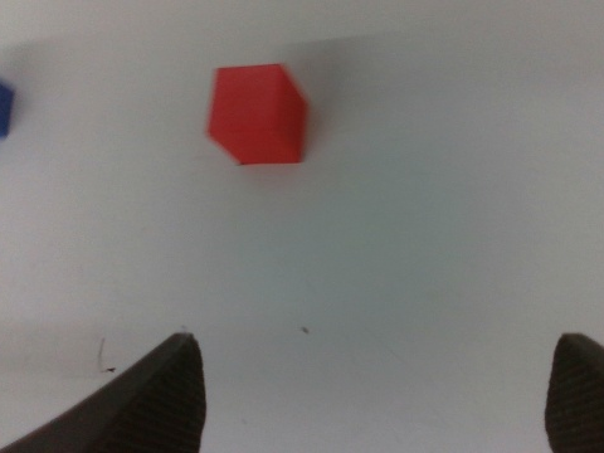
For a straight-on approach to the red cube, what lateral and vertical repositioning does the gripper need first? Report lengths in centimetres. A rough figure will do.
left 6; up 1
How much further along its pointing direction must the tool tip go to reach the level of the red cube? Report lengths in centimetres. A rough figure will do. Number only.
26
